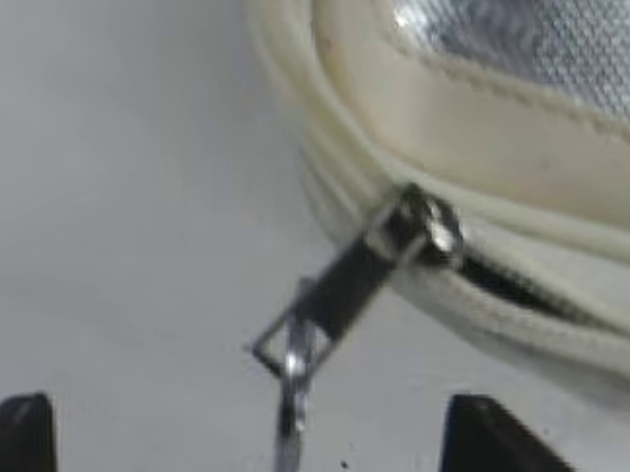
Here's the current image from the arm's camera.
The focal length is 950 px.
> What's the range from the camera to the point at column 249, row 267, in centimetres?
25.9 centimetres.
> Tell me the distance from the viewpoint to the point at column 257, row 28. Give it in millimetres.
122 millimetres.
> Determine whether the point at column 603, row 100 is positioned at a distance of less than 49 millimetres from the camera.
No.
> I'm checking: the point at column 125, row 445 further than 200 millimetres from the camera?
Yes.
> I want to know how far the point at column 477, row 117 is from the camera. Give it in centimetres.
11.9 centimetres.
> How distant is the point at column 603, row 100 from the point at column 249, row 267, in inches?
6.0 inches.
